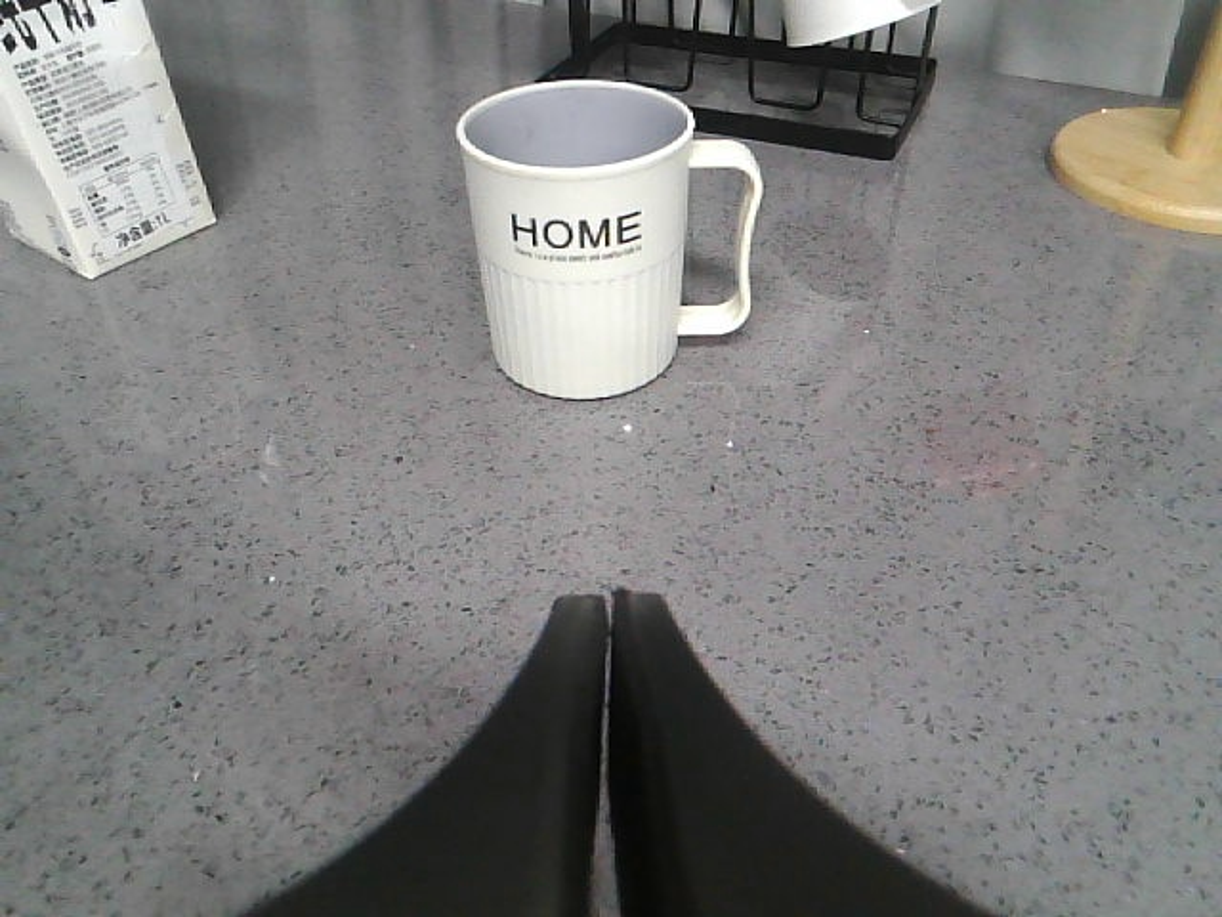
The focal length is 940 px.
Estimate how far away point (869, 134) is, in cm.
52.6
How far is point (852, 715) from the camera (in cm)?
25.8
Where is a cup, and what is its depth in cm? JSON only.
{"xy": [608, 325], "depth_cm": 34.4}
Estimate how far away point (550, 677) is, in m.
0.091
